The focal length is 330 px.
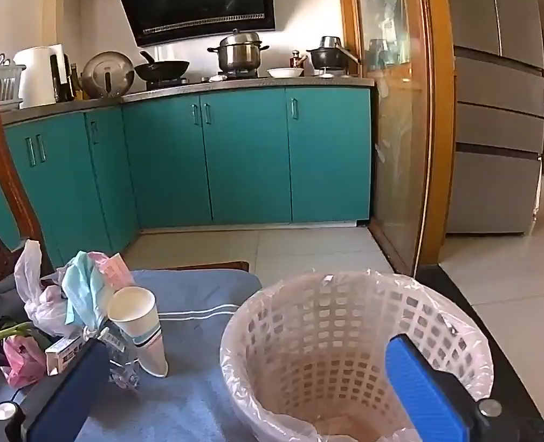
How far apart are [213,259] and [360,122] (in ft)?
3.292

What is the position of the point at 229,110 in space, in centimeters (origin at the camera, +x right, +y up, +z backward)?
(-20.2, 55.0, -157.9)

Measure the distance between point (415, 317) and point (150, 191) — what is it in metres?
1.594

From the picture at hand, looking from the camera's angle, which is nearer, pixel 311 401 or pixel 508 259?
pixel 311 401

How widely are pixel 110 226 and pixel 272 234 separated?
0.827 m

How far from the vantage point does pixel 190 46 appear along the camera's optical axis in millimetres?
1885

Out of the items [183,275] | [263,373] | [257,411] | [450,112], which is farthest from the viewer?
[450,112]

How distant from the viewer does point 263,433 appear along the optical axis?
8.62 inches

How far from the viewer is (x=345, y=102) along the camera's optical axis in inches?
61.80

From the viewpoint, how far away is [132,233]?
1673 millimetres

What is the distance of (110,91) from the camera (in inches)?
64.59

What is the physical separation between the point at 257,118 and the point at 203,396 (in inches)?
57.92

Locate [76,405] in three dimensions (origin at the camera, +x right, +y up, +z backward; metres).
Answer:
(-0.056, -0.052, -0.072)

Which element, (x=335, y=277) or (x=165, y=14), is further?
(x=165, y=14)

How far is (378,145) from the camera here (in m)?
1.604

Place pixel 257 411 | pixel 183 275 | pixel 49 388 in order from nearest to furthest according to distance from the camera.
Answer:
pixel 49 388 → pixel 257 411 → pixel 183 275

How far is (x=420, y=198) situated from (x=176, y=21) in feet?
5.740

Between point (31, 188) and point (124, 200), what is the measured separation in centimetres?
72.7

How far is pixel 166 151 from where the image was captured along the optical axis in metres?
1.643

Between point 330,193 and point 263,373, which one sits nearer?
point 263,373

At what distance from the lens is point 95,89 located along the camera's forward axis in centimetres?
161.5

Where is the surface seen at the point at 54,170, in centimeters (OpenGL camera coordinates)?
(-78.2, 19.8, -100.9)

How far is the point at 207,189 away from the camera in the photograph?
67.87 inches
